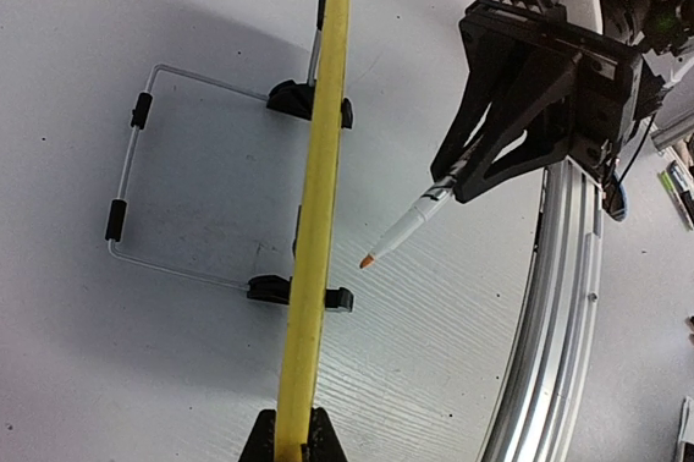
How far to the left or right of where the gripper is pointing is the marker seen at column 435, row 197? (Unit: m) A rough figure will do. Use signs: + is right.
0.06
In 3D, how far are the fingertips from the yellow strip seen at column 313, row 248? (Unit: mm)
50
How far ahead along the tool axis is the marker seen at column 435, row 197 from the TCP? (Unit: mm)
100
